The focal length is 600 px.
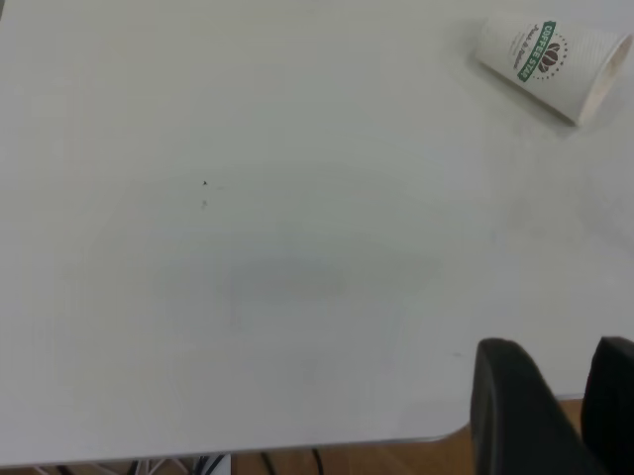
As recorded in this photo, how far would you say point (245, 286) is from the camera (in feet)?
1.718

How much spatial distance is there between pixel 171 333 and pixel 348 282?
154 mm

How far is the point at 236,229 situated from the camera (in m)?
0.547

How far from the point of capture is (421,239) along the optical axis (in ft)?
1.777

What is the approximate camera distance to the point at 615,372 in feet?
0.369

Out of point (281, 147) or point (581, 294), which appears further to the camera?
point (281, 147)

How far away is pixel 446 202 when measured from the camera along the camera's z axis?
1.830 ft

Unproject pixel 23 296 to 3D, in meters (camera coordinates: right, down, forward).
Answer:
(-0.255, 0.044, 0.521)

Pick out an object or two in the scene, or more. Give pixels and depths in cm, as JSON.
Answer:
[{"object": "table", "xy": [248, 297], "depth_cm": 51.9}, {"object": "fallen cup", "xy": [553, 67], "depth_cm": 54.7}]

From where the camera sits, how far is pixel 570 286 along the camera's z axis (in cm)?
52.1

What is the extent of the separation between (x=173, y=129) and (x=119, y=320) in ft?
0.648

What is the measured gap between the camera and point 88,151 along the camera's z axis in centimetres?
58.5

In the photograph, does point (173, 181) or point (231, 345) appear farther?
point (173, 181)

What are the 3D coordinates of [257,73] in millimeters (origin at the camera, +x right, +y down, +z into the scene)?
(-69, -176, 625)

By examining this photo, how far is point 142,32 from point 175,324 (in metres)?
0.332

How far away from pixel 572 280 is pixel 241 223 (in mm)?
293

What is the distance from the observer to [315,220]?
551 millimetres

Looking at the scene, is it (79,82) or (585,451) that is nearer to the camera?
(585,451)
